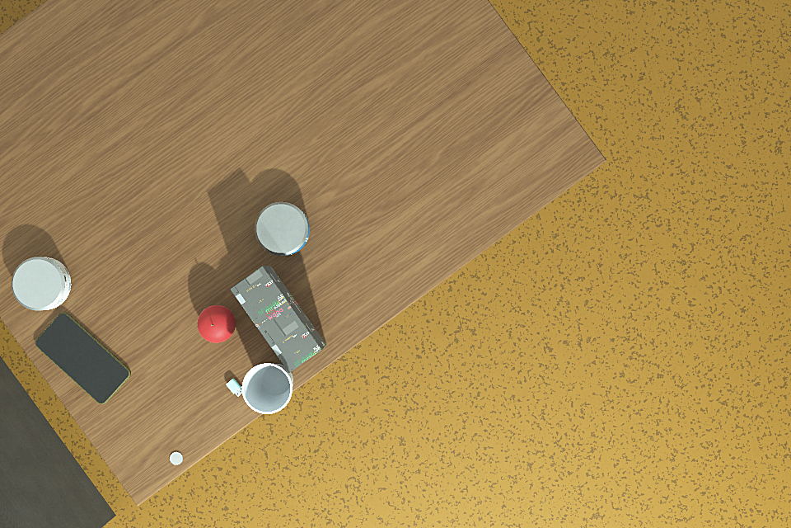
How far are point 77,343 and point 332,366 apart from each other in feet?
2.395

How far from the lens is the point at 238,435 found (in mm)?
2050

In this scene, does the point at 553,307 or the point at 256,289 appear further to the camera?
the point at 553,307

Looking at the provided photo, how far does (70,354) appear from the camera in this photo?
1428mm

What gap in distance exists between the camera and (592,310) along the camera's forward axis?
205.2 cm

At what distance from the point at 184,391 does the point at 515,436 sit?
0.889m

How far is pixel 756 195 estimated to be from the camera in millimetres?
2054

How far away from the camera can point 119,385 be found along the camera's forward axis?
142.7 cm

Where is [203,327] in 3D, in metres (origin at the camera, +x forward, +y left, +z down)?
(1.385, 0.299, 0.098)

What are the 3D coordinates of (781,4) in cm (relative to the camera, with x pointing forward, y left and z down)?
(205.9, -89.3, -59.9)

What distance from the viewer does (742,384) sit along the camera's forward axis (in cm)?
204.9

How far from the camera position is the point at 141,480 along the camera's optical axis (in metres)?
1.433

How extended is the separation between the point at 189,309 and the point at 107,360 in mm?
153

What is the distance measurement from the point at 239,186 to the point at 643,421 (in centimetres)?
113.5

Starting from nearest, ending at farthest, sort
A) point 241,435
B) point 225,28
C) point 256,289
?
point 256,289
point 225,28
point 241,435

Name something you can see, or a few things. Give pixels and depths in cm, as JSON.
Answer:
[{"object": "box", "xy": [278, 317], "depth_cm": 134.3}, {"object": "phone", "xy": [82, 358], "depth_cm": 142.8}]

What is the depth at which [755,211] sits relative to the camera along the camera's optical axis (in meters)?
2.054

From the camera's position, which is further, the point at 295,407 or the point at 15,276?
the point at 295,407
